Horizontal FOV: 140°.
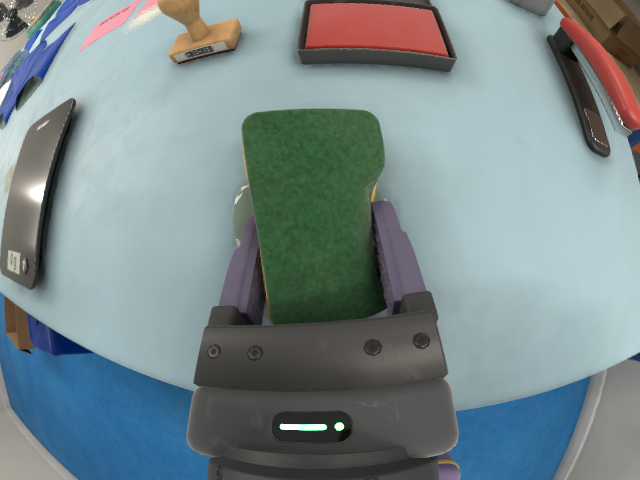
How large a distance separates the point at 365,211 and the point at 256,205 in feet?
0.154

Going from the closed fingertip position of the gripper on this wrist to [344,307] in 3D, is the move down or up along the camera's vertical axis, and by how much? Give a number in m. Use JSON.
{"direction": "down", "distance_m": 0.036}

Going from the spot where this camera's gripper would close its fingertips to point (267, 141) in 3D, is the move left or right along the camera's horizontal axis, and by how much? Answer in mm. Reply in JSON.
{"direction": "left", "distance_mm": 22}

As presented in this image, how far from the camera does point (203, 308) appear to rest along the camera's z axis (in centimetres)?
14.1

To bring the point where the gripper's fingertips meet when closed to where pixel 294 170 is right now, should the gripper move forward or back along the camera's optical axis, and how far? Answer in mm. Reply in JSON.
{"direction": "back", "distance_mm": 28}

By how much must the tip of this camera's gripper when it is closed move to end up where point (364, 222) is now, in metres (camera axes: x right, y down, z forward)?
(0.019, 0.002, -0.019)

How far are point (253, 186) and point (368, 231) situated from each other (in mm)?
52

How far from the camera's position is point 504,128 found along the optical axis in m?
0.137

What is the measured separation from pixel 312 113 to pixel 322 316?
86 millimetres

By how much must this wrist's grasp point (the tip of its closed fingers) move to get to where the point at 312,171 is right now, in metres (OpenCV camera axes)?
(-0.003, -0.018, -0.026)

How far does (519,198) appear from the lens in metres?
0.131

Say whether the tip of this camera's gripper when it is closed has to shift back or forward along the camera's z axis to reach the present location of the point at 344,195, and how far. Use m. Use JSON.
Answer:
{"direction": "back", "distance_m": 0.022}

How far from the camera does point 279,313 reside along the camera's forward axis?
0.296 feet

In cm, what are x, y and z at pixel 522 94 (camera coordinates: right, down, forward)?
(15.9, -11.4, 13.9)

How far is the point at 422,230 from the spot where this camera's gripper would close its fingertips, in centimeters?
5.6

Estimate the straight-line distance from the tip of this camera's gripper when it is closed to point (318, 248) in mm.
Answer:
33

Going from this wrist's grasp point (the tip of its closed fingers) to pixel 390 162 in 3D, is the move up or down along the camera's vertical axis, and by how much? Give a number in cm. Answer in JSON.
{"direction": "up", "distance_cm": 3.4}

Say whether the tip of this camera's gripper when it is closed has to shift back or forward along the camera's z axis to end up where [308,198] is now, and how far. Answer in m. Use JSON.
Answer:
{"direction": "back", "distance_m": 0.028}

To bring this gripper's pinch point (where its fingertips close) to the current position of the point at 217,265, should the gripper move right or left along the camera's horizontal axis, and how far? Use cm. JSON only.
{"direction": "left", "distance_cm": 6.0}

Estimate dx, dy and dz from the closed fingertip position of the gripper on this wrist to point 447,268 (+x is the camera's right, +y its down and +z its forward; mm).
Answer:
(70, 26, 1)
